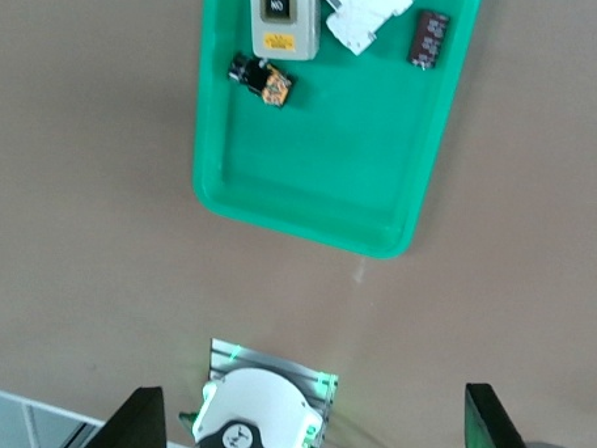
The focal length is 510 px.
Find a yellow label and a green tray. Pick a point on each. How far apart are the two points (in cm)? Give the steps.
Yellow label: at (274, 39), depth ≈ 49.1 cm
Green tray: at (329, 169), depth ≈ 59.1 cm
Difference in the image plane ≈ 12.9 cm
Depth difference = 59.1 − 49.1 = 10.0 cm
Total distance = √(difference in the image plane² + depth difference²) = √(12.9² + 10.0²) = 16.3 cm
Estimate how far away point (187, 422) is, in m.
0.82
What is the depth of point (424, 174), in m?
0.54
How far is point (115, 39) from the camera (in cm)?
56.9
